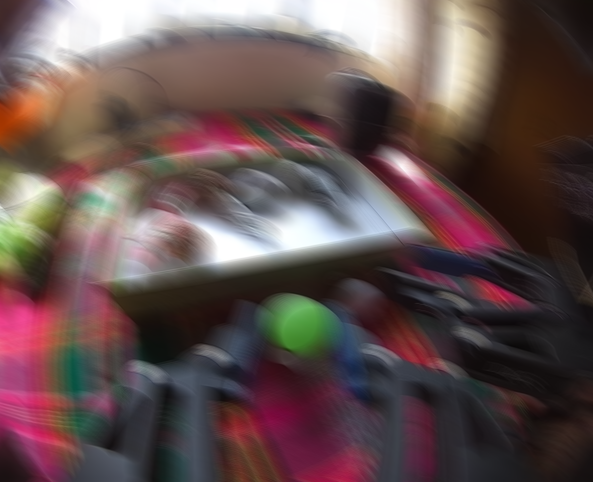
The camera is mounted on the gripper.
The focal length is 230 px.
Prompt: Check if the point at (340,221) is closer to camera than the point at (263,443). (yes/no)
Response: no

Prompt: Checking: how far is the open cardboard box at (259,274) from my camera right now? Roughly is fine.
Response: 133 mm

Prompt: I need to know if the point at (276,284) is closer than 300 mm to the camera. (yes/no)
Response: yes

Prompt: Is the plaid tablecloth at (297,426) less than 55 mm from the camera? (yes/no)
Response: no

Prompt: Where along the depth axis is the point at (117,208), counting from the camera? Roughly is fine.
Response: 190 mm

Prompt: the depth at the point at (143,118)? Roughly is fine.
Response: 356 mm

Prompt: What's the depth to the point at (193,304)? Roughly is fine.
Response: 131 mm

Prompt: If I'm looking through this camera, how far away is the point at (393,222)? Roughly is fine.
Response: 206 mm

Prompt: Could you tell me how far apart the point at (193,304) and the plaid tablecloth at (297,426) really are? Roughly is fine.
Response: 96 mm

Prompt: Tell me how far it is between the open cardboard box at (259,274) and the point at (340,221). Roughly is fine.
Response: 114 mm

